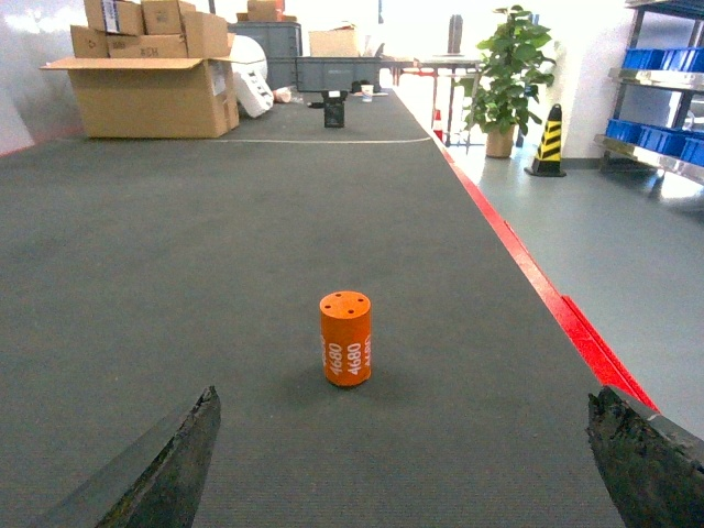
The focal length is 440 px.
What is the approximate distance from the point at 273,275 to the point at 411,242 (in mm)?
233

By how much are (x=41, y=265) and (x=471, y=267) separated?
0.62 meters

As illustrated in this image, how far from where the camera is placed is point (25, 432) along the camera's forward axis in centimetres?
35.7

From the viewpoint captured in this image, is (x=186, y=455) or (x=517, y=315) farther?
(x=517, y=315)

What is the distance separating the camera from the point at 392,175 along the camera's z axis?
3.472 ft

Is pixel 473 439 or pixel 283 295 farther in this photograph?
pixel 283 295

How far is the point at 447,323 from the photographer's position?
19.54 inches

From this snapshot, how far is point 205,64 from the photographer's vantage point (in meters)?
1.38

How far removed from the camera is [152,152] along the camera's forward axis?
1.31 meters

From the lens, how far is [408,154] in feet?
4.14

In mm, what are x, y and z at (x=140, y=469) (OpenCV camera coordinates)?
(-35, 32, 71)

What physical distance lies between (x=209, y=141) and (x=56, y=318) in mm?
1059

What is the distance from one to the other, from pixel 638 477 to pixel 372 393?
1.060 ft

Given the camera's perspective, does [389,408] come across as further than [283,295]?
No

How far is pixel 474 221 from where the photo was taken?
2.610 feet

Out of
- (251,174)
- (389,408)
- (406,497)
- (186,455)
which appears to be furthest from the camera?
(251,174)

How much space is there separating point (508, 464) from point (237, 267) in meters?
0.44

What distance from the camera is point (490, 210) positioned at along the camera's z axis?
2.760 ft

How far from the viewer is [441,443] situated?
1.129ft

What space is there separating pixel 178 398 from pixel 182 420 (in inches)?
13.43

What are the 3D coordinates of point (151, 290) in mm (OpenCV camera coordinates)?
(-267, 23, 569)

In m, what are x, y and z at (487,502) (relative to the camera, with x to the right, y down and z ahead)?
(0.089, 0.157, 0.300)

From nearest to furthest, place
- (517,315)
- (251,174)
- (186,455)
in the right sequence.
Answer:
(186,455) → (517,315) → (251,174)
